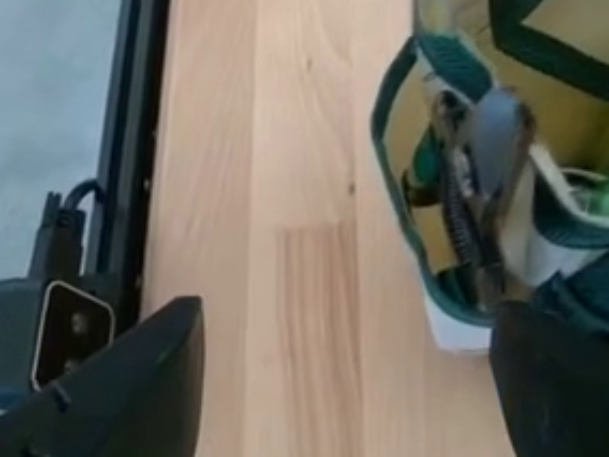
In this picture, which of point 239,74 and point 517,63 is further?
point 239,74

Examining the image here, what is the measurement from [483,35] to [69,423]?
0.476 ft

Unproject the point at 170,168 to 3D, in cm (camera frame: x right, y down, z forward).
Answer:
(-6.3, -2.8, 32.5)

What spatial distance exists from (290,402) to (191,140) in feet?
0.43

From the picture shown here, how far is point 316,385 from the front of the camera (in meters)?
0.27

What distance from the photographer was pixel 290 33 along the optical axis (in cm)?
33.6

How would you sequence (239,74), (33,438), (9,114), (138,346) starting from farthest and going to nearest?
(9,114) > (239,74) > (138,346) > (33,438)

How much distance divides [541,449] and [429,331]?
17.4 cm

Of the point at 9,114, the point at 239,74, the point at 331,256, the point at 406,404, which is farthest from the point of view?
the point at 9,114

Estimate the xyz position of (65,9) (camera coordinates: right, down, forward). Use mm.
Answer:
(-553, -506, 1582)

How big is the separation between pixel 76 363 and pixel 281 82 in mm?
155

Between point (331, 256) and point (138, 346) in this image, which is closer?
point (138, 346)

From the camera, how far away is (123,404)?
0.07 m

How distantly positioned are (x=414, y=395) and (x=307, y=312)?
0.05 meters

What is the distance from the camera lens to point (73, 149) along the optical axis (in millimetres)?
1419

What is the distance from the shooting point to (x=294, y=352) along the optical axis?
0.28 m

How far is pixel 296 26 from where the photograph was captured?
1.105ft

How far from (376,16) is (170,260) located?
148mm

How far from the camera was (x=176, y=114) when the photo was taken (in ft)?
1.10

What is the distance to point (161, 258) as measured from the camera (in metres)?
0.31

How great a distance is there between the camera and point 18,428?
6.5cm

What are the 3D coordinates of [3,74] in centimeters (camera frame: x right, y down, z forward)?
(-68.4, -35.1, 155.6)

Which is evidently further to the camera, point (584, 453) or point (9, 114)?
point (9, 114)
